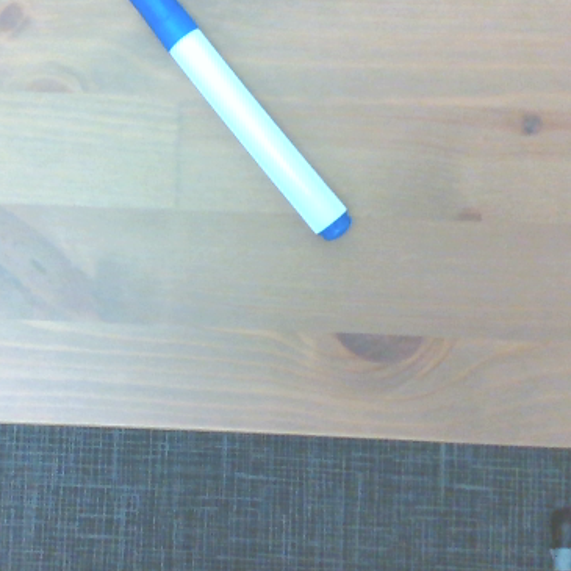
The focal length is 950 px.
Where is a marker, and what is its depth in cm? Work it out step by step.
Pixel: (232, 100)
Edges: (218, 114), (248, 89)
Size in pixels = sqrt((248 - 218)^2 + (114 - 89)^2) = 39 px
Physical size ≈ 1.5 cm
Distance from the camera = focal length * physical size / size in pixels = 950 * 1.5 / 39 = 36.5 cm
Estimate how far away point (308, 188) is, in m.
0.363
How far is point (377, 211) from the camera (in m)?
0.381
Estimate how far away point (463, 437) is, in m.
0.375
